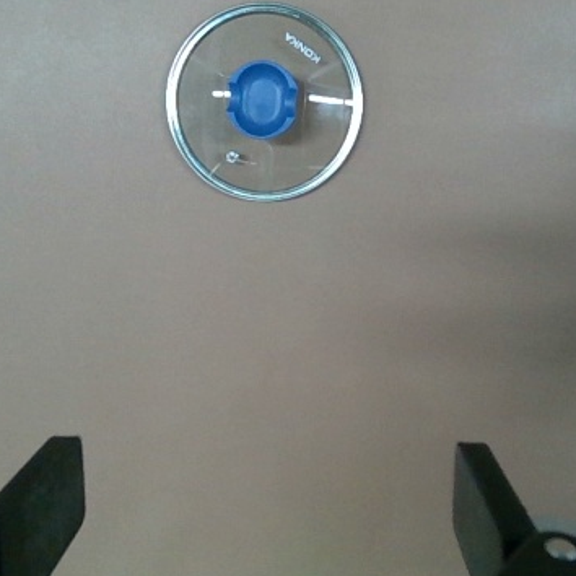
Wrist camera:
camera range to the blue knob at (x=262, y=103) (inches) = 19.9
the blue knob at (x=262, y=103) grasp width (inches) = 2.1
